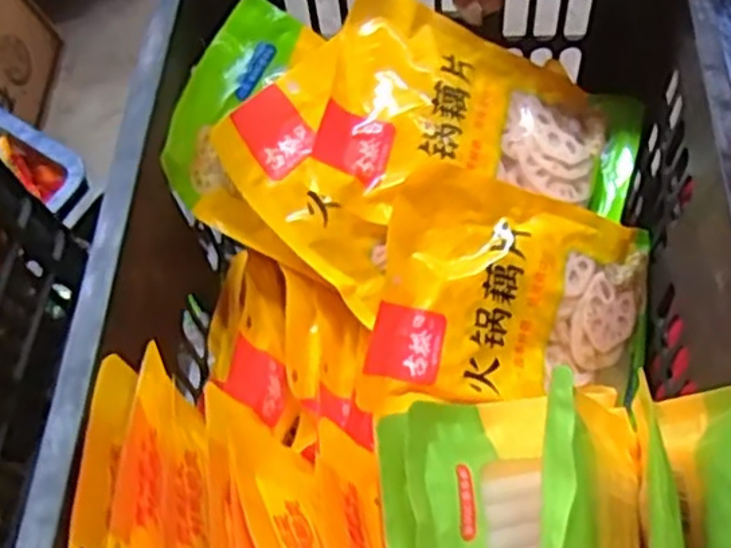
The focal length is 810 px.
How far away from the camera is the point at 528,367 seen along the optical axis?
0.48m

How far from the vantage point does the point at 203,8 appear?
0.52 metres

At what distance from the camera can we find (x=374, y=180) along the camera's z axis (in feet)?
1.58

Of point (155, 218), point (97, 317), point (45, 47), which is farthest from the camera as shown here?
point (45, 47)

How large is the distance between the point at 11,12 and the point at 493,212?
1668mm

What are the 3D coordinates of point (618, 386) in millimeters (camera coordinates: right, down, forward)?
(162, 72, 509)

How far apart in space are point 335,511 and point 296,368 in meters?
0.11

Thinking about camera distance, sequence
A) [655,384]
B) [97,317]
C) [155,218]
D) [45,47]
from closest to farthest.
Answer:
[97,317], [155,218], [655,384], [45,47]

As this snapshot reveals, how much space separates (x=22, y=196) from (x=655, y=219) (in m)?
0.43

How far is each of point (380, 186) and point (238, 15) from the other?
0.15 m

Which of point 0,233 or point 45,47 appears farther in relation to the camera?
point 45,47

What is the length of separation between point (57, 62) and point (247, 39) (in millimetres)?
1599

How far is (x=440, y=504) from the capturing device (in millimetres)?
372

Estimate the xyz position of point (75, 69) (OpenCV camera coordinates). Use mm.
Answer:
(-674, -484, 1983)

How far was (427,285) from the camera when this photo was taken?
1.551 feet

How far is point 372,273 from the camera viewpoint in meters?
0.49

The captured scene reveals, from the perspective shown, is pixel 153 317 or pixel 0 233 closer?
pixel 153 317

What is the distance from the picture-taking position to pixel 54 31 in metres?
1.97

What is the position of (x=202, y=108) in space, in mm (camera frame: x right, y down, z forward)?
(-98, -102, 507)

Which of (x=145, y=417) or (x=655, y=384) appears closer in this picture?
(x=145, y=417)

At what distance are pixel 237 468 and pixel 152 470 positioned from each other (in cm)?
3.7

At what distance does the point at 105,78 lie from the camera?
200.9 cm

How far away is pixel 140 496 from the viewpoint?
0.37m
